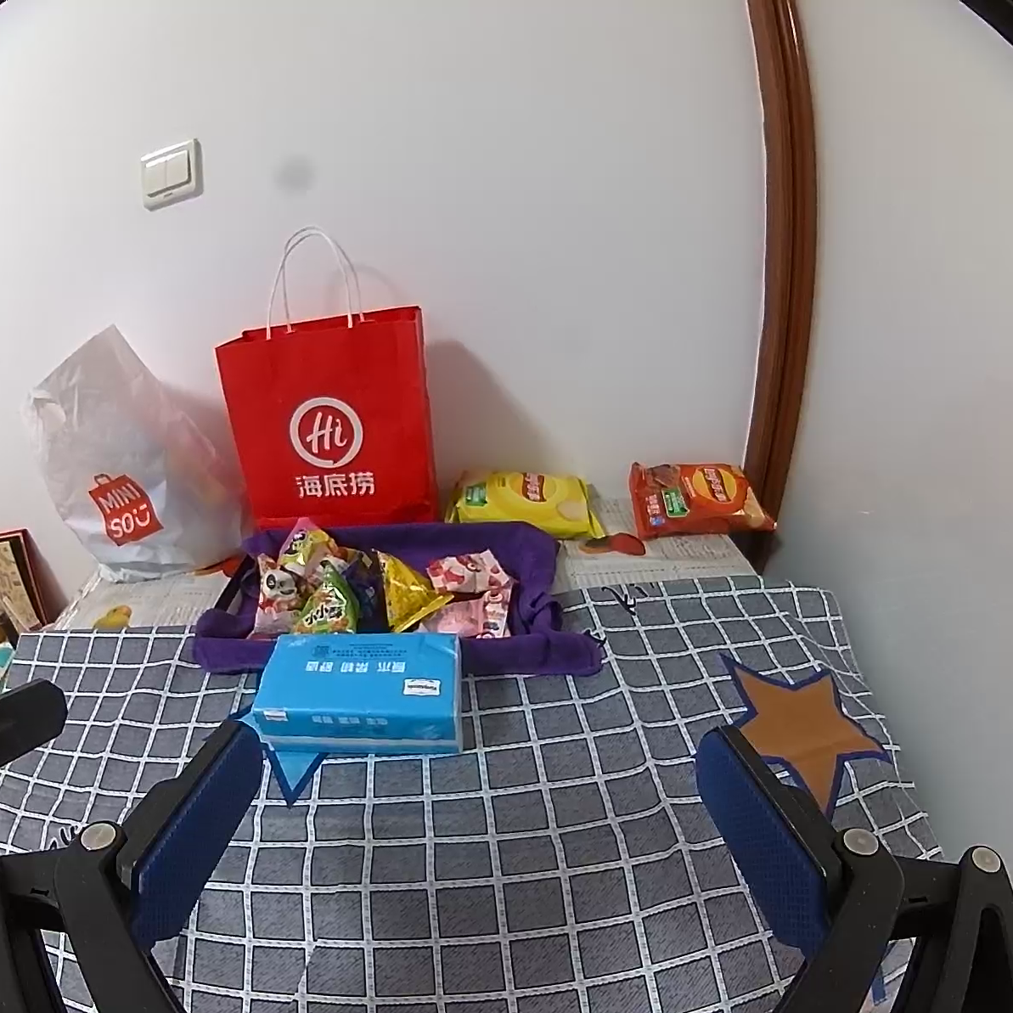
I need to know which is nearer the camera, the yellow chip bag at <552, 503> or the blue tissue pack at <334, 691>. The blue tissue pack
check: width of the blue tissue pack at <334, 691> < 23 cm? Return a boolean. True
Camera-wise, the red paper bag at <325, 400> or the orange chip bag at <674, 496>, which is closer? The red paper bag
